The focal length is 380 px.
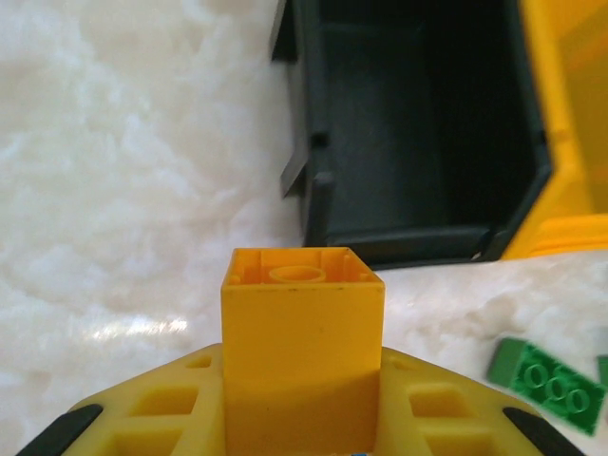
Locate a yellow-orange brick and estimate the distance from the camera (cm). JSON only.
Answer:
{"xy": [302, 342], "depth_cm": 7.2}

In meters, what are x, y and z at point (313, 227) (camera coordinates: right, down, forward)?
(0.007, -0.002, 0.170)

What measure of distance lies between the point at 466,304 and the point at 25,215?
26.7 centimetres

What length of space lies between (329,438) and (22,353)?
0.19 m

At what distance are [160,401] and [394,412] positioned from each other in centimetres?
4.4

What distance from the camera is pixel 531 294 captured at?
0.26 metres

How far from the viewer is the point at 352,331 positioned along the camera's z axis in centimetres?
7.3

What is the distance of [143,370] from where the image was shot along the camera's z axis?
199 millimetres

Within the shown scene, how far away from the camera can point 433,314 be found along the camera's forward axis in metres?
0.24

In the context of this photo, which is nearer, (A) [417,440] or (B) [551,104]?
(A) [417,440]

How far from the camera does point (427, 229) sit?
198mm

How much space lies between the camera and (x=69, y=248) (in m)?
0.20

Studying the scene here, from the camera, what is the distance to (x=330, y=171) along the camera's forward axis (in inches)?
6.06

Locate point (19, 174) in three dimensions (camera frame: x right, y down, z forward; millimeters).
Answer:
(-152, -31, 201)

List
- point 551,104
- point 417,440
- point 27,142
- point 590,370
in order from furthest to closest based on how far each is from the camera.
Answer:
1. point 590,370
2. point 27,142
3. point 551,104
4. point 417,440

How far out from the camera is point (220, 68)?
234 mm

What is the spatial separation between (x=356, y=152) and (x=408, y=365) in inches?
7.09

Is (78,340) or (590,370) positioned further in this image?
(590,370)

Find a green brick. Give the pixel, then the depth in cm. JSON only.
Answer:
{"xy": [549, 380], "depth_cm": 22.4}
